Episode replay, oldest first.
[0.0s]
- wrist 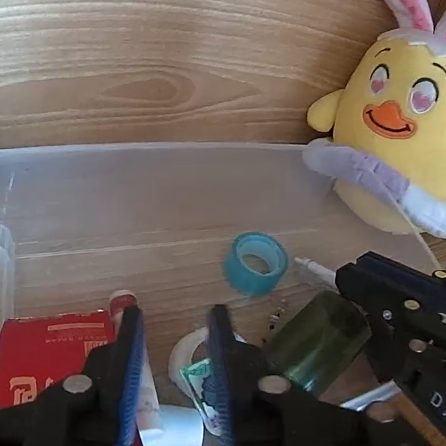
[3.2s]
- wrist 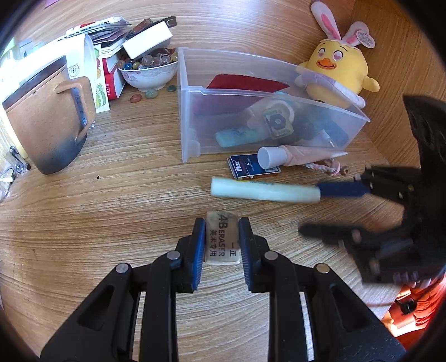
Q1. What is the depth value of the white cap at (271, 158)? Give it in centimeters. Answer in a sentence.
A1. The white cap at (271, 158) sits 15.1 centimeters from the camera.

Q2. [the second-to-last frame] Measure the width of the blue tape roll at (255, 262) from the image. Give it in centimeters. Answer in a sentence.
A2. The real width of the blue tape roll at (255, 262) is roughly 3.8 centimeters.

